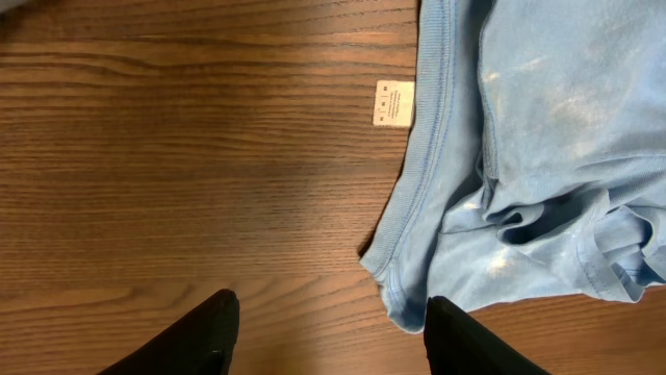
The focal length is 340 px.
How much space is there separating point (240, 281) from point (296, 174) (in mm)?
95

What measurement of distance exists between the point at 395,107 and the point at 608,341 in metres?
0.32

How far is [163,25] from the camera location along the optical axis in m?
0.17

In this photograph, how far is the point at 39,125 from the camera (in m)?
0.19

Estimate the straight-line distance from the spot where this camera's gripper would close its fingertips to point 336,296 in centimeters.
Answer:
17.4

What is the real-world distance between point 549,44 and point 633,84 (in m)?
0.07

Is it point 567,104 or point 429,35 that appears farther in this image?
point 567,104

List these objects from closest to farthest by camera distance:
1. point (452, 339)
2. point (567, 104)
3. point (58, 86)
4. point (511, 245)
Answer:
1. point (452, 339)
2. point (58, 86)
3. point (567, 104)
4. point (511, 245)

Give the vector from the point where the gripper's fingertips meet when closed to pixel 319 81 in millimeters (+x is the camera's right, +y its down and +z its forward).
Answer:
(-7, -94, 95)

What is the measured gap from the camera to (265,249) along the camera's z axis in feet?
0.78

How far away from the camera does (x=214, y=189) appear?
21.3 cm

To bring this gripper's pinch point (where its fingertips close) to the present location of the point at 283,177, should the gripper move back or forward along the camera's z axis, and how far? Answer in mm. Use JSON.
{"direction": "forward", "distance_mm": 119}

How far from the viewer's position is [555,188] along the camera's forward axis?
0.765ft

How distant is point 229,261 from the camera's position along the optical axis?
0.24 m

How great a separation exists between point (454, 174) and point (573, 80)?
0.09 meters

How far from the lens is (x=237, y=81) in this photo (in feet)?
0.61

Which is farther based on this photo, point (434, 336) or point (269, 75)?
point (269, 75)

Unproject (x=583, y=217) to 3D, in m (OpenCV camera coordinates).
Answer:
(0.176, 0.020, 0.237)

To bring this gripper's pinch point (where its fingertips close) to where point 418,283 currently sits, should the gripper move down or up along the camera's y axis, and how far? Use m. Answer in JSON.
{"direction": "down", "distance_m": 0.040}

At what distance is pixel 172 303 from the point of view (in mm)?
251

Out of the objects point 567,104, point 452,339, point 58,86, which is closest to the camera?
point 452,339

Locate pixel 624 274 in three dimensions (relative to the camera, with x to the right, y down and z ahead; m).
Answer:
(0.238, 0.070, 0.274)

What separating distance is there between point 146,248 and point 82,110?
0.310 feet

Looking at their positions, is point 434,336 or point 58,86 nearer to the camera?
point 434,336

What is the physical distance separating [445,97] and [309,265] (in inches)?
5.73

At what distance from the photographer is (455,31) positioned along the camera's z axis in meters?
0.18

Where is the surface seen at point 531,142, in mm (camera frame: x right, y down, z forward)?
(127, -30, 217)
